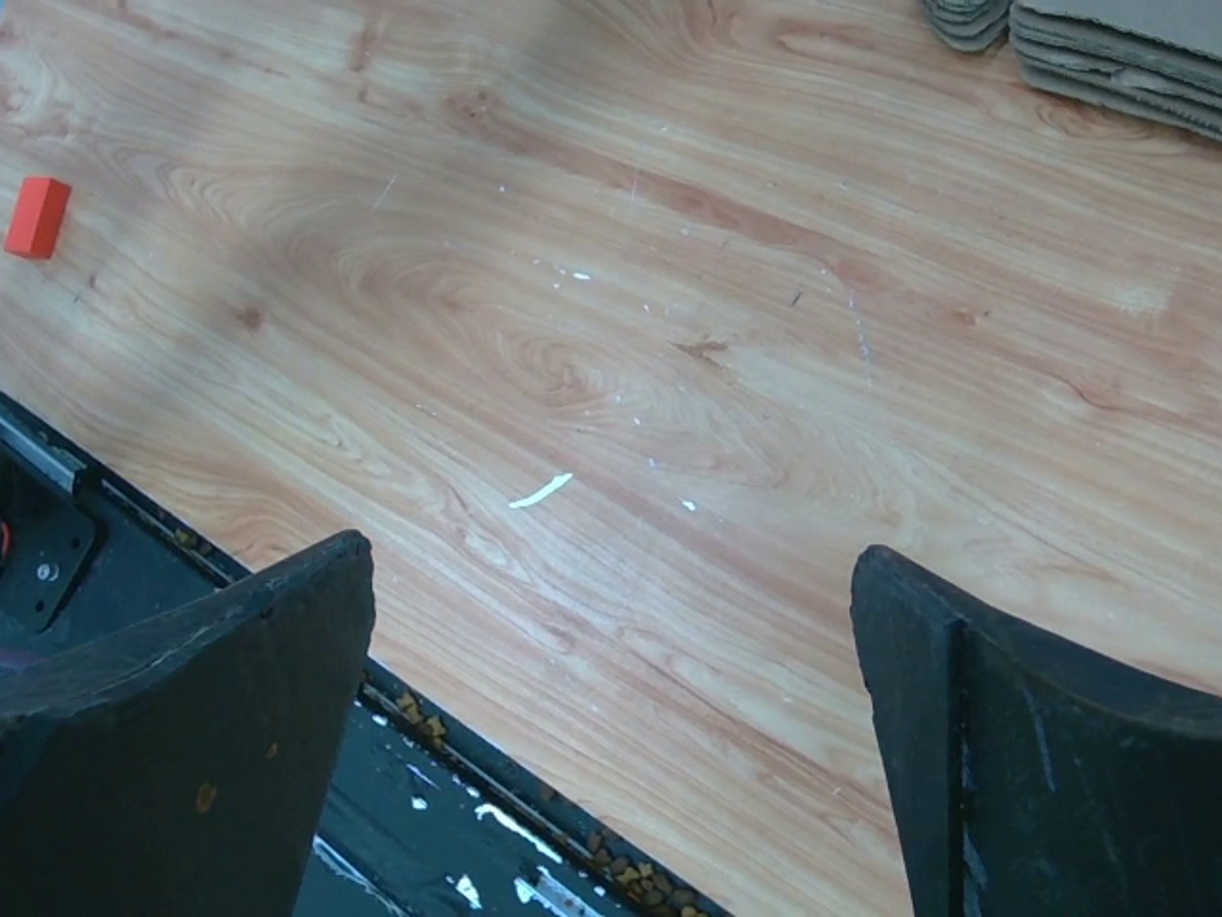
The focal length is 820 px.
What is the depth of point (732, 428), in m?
0.363
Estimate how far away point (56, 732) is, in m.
0.069
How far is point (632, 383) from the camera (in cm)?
38.1
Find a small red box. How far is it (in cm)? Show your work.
Position in the image: (41, 201)
Edge pixels: (26, 256), (49, 179)
Size in pixels = √((49 - 26)² + (256 - 179)²) = 80 px
True size ≈ 5.1 cm
Distance from the camera = focal length × true size / size in pixels = 820 × 5.1 / 80 = 52.3 cm
